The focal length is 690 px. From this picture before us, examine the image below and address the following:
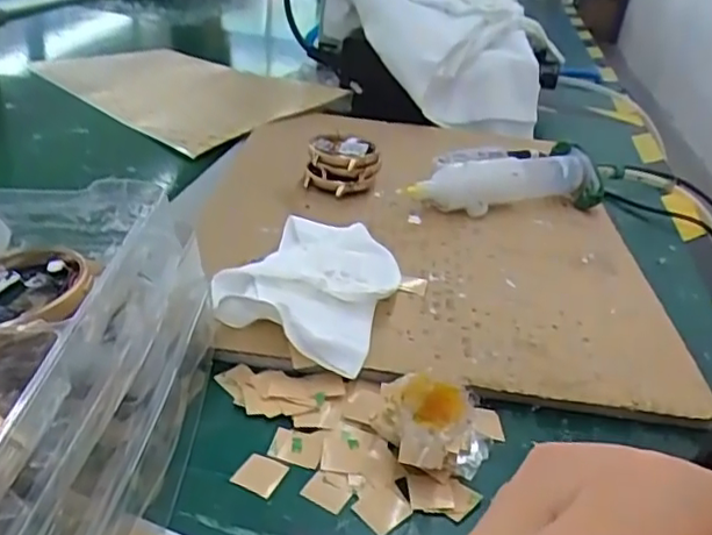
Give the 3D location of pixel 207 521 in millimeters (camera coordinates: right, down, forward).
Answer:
(-48, 82, 222)

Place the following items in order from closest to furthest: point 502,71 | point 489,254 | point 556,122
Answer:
point 489,254 < point 502,71 < point 556,122

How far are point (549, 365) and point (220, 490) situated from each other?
0.492ft

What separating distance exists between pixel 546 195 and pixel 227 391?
0.890 ft

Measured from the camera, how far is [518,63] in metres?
0.602

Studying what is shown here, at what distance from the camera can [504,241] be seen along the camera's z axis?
39.9cm

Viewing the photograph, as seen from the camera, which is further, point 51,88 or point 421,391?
point 51,88

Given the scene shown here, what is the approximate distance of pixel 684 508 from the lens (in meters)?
0.118

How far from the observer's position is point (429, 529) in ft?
0.754

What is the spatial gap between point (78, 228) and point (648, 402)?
9.23 inches

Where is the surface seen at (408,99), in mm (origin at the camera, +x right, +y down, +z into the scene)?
(45, -143, 584)

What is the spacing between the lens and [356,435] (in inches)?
10.22

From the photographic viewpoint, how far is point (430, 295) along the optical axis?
0.339 m

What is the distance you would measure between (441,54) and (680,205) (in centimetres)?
21.8

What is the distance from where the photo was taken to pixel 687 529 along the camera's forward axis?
0.114 m

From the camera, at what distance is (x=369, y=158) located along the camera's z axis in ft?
1.381

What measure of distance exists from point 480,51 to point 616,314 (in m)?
0.330

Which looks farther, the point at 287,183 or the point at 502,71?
the point at 502,71

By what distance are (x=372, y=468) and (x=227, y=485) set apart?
0.169 feet

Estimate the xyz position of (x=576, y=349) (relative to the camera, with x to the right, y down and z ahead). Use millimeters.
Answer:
(101, 38, 315)

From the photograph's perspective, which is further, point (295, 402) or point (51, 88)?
point (51, 88)

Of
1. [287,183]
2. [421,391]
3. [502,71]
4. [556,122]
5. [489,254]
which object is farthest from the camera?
[556,122]

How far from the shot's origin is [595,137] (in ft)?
2.313
